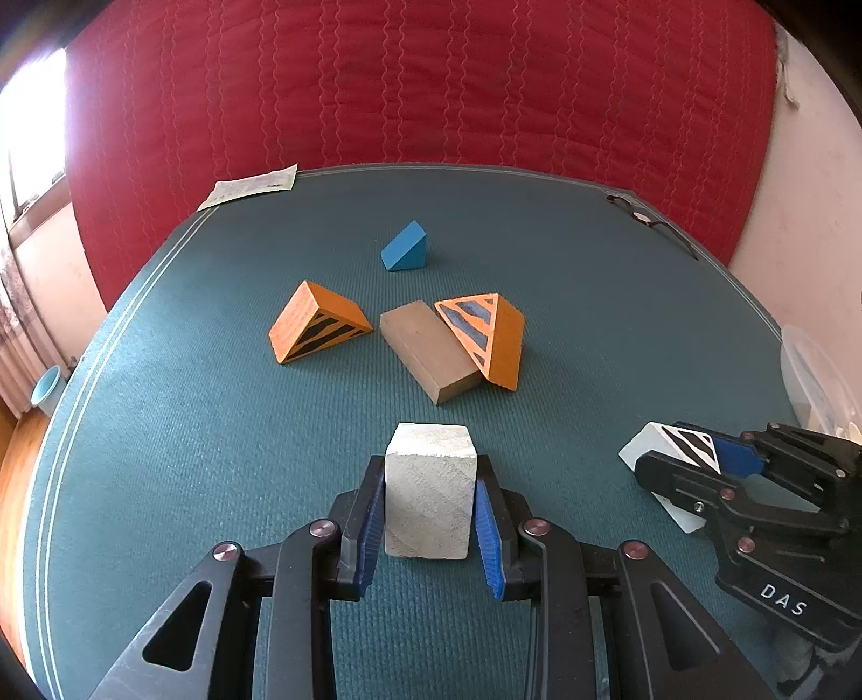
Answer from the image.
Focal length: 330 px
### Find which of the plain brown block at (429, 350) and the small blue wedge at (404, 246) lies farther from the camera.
the small blue wedge

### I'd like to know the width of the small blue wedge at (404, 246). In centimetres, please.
approx. 4 cm

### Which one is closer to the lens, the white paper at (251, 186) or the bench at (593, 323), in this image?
the bench

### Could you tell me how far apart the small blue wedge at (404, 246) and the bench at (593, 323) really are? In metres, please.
approx. 0.14 m

